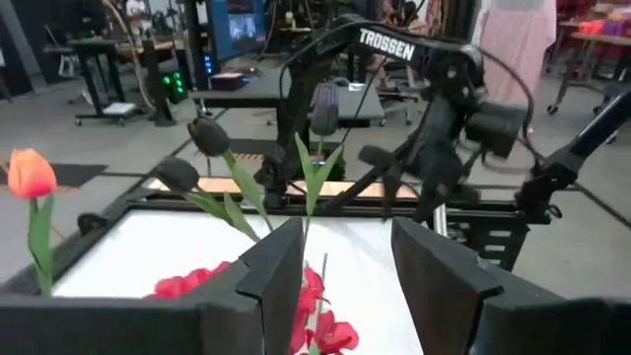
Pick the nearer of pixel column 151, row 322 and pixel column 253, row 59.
pixel column 151, row 322
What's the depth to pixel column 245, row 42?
1.41 m
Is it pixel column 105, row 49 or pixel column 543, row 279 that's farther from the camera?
pixel column 105, row 49
